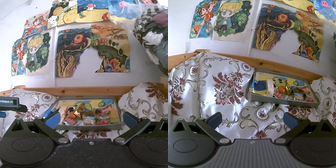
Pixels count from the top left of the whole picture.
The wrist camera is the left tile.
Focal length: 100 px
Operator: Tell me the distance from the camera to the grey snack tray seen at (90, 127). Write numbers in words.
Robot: fourteen inches
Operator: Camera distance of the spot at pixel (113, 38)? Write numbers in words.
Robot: twenty-four inches
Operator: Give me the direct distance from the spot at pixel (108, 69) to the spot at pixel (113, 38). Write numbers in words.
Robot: nine inches
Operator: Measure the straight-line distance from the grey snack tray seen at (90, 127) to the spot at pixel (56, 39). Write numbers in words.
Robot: twenty-six inches
